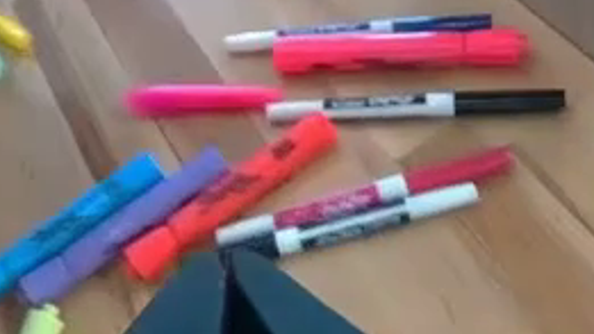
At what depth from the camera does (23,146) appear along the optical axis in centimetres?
40.6

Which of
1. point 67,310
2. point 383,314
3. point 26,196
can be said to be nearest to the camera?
point 383,314

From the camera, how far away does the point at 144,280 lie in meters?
0.350

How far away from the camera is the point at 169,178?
1.181 feet

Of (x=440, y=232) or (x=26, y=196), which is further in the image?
(x=26, y=196)

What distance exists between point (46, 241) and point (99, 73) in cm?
11.6

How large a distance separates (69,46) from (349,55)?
17.6cm

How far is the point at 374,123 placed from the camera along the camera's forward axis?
37.4cm

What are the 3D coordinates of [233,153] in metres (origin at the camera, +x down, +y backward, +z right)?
(-0.007, -0.379, -0.034)

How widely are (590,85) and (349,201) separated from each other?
0.123 meters

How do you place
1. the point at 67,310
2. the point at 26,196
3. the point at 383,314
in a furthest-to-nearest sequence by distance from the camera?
the point at 26,196 → the point at 67,310 → the point at 383,314

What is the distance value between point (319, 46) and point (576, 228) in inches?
5.72

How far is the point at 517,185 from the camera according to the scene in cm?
34.6

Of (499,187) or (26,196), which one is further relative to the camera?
(26,196)

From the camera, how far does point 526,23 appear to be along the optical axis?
1.274 ft

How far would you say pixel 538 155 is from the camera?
0.352 metres

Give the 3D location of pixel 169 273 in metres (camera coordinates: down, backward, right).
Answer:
(0.051, -0.350, -0.062)

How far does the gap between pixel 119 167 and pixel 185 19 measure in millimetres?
104

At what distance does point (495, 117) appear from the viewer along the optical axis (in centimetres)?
36.5

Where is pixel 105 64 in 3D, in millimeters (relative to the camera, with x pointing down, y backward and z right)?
(-61, -426, -114)

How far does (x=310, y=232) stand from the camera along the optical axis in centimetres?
33.9

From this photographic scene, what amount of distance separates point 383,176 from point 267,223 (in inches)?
2.33

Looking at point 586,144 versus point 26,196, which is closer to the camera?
point 586,144
